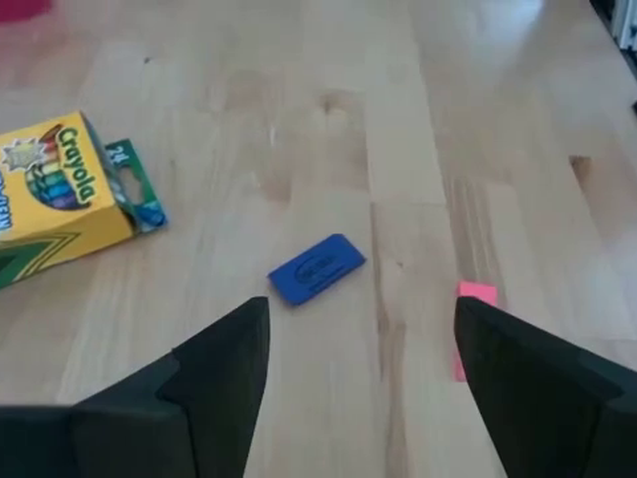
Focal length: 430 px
Input: Which side of the green-yellow crayon box at (13, 203) would you tap to send it toward the middle of the picture, right or left?
Output: left
Input: If this photo were placed immediately to the left of another photo, would the green-yellow crayon box at (13, 203) be closer to the join than to this photo's outer edge?
Output: no
